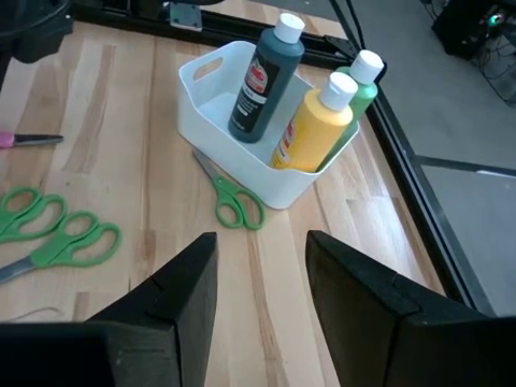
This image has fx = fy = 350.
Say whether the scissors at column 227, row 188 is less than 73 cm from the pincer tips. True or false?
True.
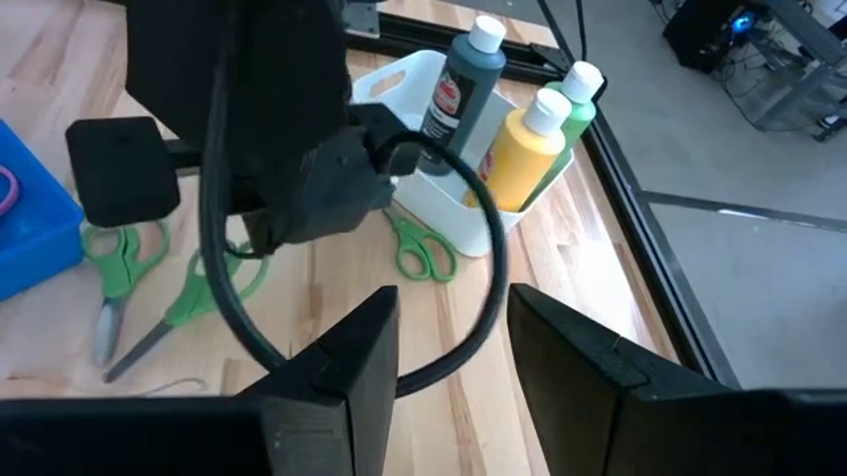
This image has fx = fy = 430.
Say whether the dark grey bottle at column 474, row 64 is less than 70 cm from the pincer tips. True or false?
True.
